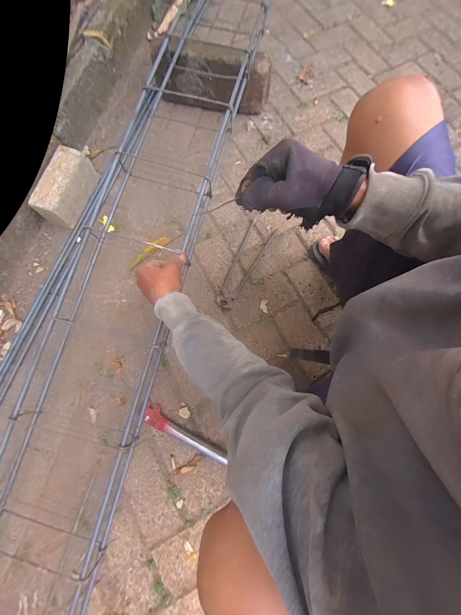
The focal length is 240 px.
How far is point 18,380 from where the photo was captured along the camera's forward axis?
0.635 metres

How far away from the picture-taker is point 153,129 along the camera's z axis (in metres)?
0.784

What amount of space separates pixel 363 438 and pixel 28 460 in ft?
2.465

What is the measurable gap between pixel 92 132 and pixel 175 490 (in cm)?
108.2

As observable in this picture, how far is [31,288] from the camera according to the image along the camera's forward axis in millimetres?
691

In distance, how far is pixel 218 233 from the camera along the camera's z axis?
29.04 inches

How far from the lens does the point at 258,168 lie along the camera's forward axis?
0.299 meters

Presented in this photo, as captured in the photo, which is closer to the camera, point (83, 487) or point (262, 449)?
point (262, 449)

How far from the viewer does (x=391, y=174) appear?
0.274 metres

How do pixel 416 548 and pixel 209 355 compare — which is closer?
pixel 416 548

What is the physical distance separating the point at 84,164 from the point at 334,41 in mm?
1025

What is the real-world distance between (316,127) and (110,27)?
0.721 meters

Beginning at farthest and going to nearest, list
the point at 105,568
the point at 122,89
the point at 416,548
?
1. the point at 122,89
2. the point at 105,568
3. the point at 416,548

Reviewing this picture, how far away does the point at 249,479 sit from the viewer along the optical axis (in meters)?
0.222

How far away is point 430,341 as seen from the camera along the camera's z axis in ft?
0.744

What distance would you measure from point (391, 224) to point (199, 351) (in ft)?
1.009

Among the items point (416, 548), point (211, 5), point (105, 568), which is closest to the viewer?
point (416, 548)

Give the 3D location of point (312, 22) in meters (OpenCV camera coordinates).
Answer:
(0.315, -1.098, 0.929)

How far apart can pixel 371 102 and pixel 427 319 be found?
285 millimetres

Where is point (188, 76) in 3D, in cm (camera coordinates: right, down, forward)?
(-12.7, -70.5, 73.6)

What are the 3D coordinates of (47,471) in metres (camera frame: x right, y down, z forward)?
(-0.442, 0.397, 0.583)

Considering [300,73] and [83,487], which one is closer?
[83,487]

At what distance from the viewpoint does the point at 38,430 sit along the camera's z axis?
23.71 inches
